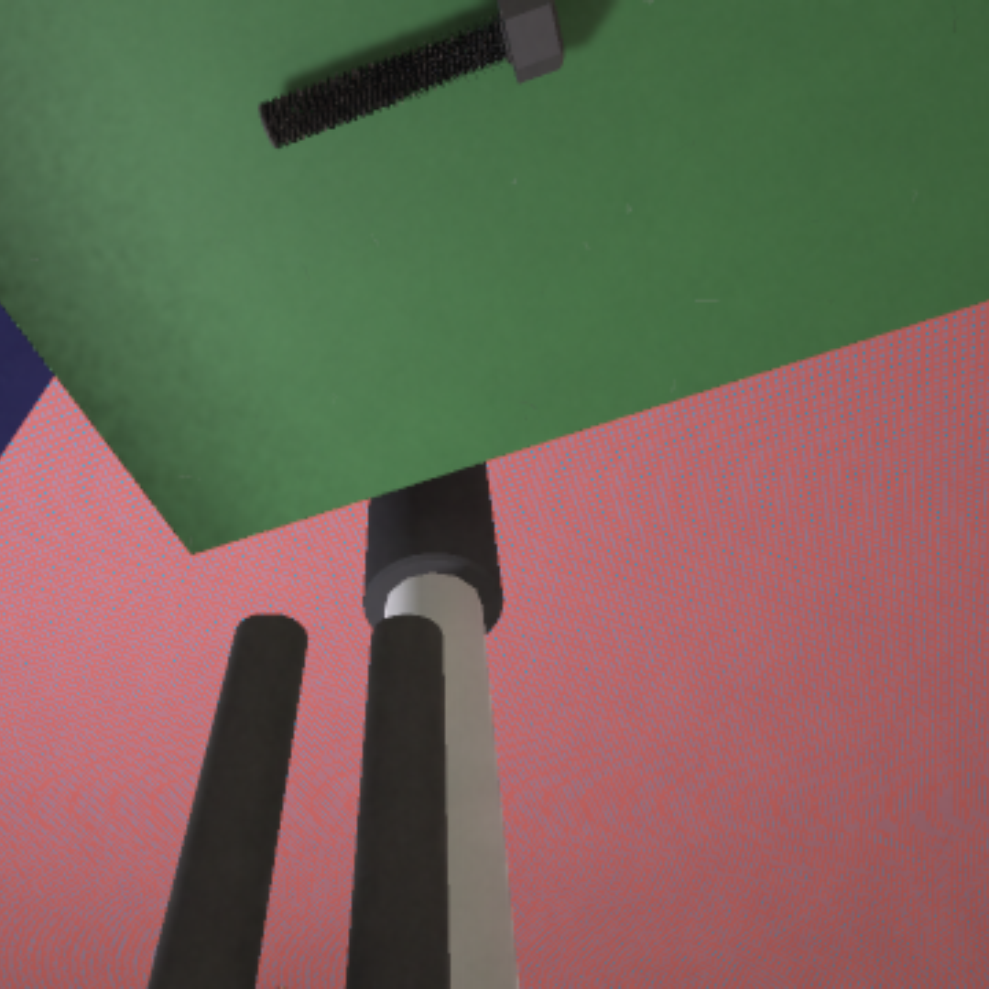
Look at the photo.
In this image, the point at <166, 394> sits on the gripper's left.
In the left-right direction, the bolt is displaced from the claw by 0.1 cm right.
From the end effector fingertips to the point at <185, 81> it is 31.1 cm.
